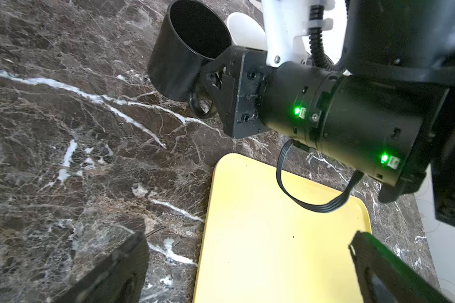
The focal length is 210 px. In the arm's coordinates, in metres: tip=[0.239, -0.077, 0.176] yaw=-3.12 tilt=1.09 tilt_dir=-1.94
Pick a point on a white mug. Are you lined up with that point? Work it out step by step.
White mug: at (248, 35)
Spot straight below the gripper: (152, 248)
Gap right in the picture: about 0.070 m
Gap up in the picture: about 0.285 m
Picture right, in the arm's axes = (cos(yaw), sin(yaw)) = (cos(-3.12), sin(-3.12)) = (-1.000, -0.022)
Picture up, in the arm's axes = (-sin(yaw), cos(yaw)) = (0.022, -1.000)
Move = gap right * picture right + gap up * picture up = 0.070 * (-1.000, -0.022) + 0.285 * (0.022, -1.000) = (-0.064, -0.287) m
Goal = tip + move = (0.239, -0.077) + (-0.064, -0.287) = (0.175, -0.364) m
Length of the move = sqrt((-0.064)^2 + (-0.287)^2) = 0.294 m
Lined up (within 0.02 m)? 0.294 >= 0.02, so no
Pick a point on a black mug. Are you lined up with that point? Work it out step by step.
Black mug: at (195, 19)
Spot straight below the gripper: (152, 248)
Gap right in the picture: about -0.018 m, ignoring height (the point only appears right of the landing spot because of the viewpoint)
Gap up in the picture: about 0.246 m
Picture right, in the arm's axes = (cos(yaw), sin(yaw)) = (cos(-3.12), sin(-3.12)) = (-1.000, -0.022)
Picture up, in the arm's axes = (-sin(yaw), cos(yaw)) = (0.022, -1.000)
Move = gap right * picture right + gap up * picture up = -0.018 * (-1.000, -0.022) + 0.246 * (0.022, -1.000) = (0.023, -0.246) m
Goal = tip + move = (0.239, -0.077) + (0.023, -0.246) = (0.262, -0.323) m
Length of the move = sqrt(0.023^2 + (-0.246)^2) = 0.247 m
Lined up (within 0.02 m)? 0.247 >= 0.02, so no
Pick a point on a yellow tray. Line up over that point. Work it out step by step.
Yellow tray: at (277, 263)
Spot straight below the gripper: (152, 248)
Gap right in the picture: about 0.171 m
Gap up in the picture: about -0.019 m
Picture right, in the arm's axes = (cos(yaw), sin(yaw)) = (cos(-3.12), sin(-3.12)) = (-1.000, -0.022)
Picture up, in the arm's axes = (-sin(yaw), cos(yaw)) = (0.022, -1.000)
Move = gap right * picture right + gap up * picture up = 0.171 * (-1.000, -0.022) + (-0.019) * (0.022, -1.000) = (-0.171, 0.015) m
Goal = tip + move = (0.239, -0.077) + (-0.171, 0.015) = (0.068, -0.062) m
Length of the move = sqrt((-0.171)^2 + 0.015^2) = 0.172 m
Already lined up (within 0.02 m)? 0.172 >= 0.02, so no
